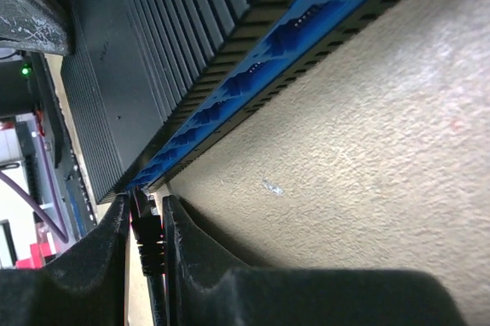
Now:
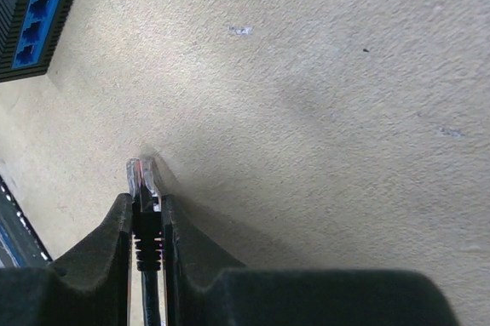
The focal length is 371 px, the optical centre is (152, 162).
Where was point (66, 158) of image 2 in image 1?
hidden
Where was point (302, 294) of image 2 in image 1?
on the gripper
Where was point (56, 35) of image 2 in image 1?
hidden
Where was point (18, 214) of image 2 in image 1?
hidden
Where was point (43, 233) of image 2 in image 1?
hidden
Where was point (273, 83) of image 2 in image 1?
[295, 252]
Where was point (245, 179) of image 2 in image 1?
out of view
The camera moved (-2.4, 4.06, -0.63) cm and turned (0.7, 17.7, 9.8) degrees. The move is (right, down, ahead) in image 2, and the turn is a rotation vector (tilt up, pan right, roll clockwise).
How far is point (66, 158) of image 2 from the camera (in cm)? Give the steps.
Same point in image 1: hidden, so can't triangulate
Estimated depth ≈ 20.8 cm
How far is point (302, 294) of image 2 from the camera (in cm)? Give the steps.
Same point in image 1: it moves with the camera, so can't triangulate
Estimated depth ≈ 3.2 cm
